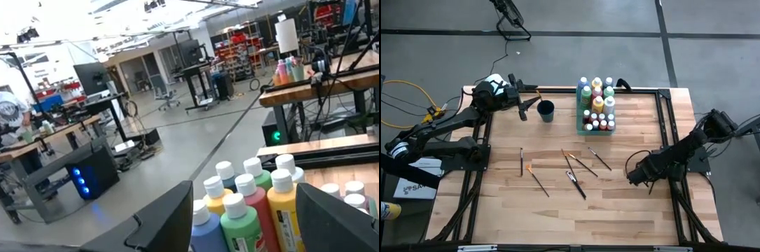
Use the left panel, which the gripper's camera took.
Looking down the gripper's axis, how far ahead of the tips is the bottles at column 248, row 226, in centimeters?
Roughly 19.0 cm.

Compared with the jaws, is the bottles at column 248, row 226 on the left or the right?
Right.

